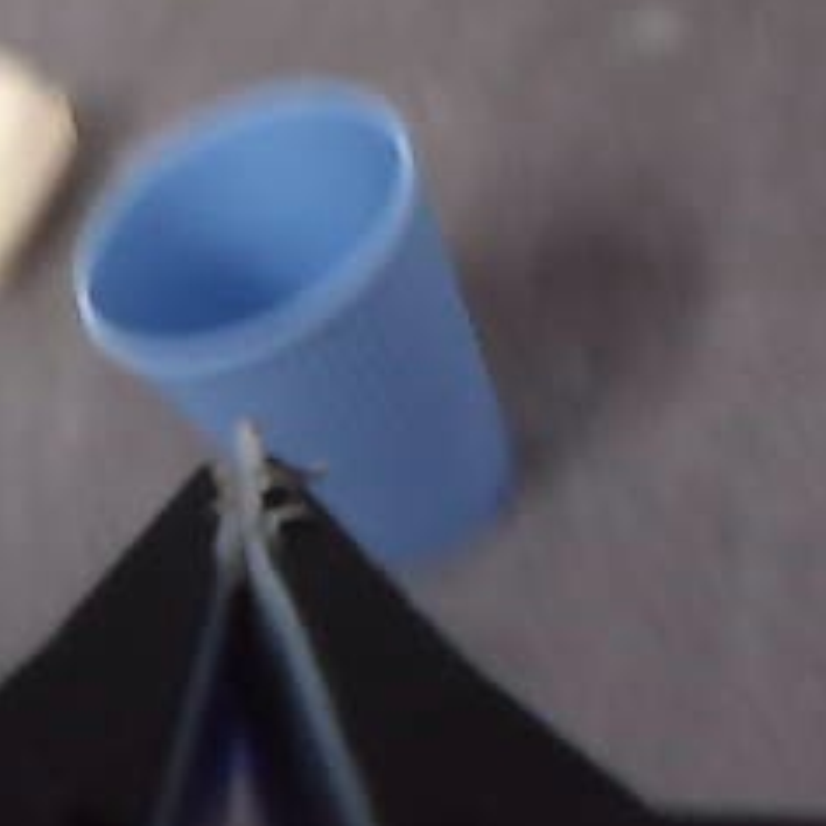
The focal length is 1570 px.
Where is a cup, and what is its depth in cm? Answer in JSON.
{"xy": [267, 278], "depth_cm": 40.7}
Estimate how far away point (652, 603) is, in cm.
36.4
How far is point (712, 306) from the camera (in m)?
0.415
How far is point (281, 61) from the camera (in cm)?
57.8
